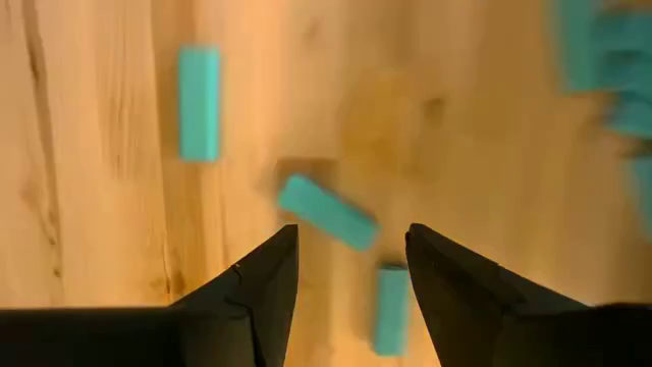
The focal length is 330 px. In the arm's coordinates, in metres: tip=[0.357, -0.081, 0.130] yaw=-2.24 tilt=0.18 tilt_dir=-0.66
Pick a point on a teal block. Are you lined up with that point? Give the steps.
Teal block: at (307, 200)
Where the gripper would land: (340, 174)
Gap right in the picture ≈ -0.025 m
Gap up in the picture ≈ -0.018 m
Picture right, in the arm's axes = (cos(yaw), sin(yaw)) = (cos(-2.24), sin(-2.24)) = (-0.620, -0.784)
Picture up, in the arm's axes = (-sin(yaw), cos(yaw)) = (0.784, -0.620)
Move = gap right × picture right + gap up × picture up = -0.025 × (-0.620, -0.784) + (-0.018) × (0.784, -0.620) = (0.001, 0.031) m
Goal = tip + move = (0.357, -0.081) + (0.001, 0.031) = (0.358, -0.050) m
Distance to move = √(0.001² + 0.031²) = 0.031 m
Lined up (within 0.02 m)? 0.031 ≥ 0.02, so no
